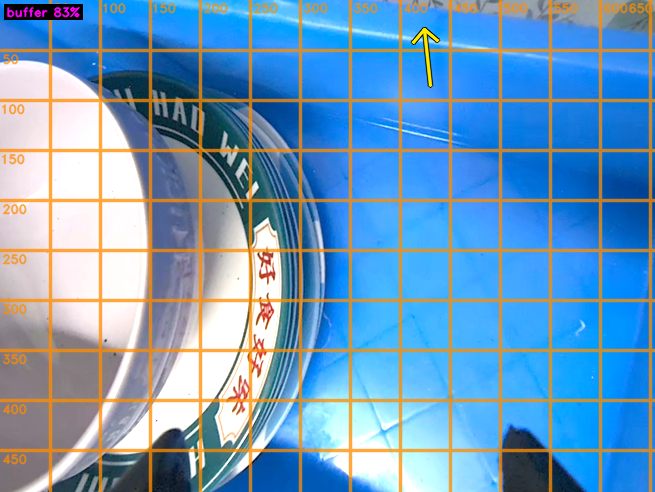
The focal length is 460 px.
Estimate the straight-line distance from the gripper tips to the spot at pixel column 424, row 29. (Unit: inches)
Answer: 4.4 inches.
